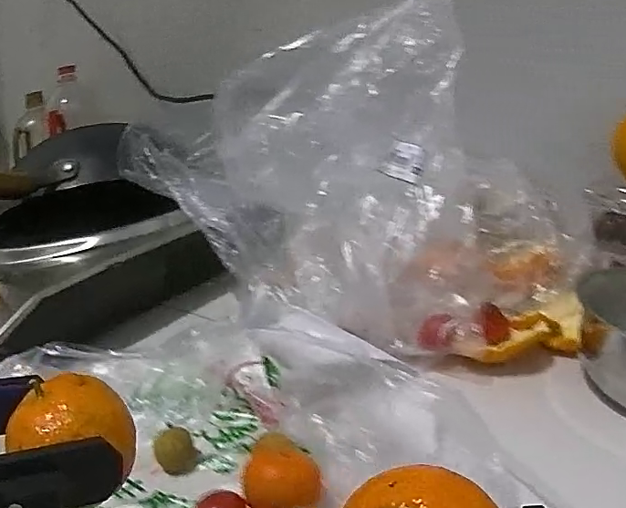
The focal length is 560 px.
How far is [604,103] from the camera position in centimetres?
54.2

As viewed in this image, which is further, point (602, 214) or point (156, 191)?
point (156, 191)

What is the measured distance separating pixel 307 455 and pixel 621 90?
510mm

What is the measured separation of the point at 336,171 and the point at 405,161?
5.1 centimetres

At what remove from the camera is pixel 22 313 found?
14.54 inches

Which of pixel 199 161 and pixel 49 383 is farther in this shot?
pixel 199 161

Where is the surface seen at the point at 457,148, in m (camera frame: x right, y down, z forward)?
(0.105, -0.082, 0.410)

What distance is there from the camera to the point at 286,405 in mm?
317

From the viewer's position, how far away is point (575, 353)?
403 millimetres

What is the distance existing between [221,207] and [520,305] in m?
0.278

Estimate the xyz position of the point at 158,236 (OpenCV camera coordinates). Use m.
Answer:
(-0.138, -0.019, 0.493)

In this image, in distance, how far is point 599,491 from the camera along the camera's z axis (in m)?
0.251

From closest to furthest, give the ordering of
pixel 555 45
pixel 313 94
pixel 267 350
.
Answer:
pixel 267 350 → pixel 313 94 → pixel 555 45

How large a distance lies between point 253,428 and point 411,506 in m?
0.247

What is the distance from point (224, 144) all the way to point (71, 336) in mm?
203

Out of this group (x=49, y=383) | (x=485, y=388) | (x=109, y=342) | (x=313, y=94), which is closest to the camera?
(x=49, y=383)

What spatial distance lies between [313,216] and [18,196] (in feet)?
1.095

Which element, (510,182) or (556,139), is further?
(556,139)

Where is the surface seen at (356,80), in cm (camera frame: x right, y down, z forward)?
(2.7, -12.7, 39.6)

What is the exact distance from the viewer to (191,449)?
11.89 inches

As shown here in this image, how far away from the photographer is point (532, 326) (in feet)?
1.292

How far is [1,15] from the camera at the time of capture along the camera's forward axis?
3.224 feet

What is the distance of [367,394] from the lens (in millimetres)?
314
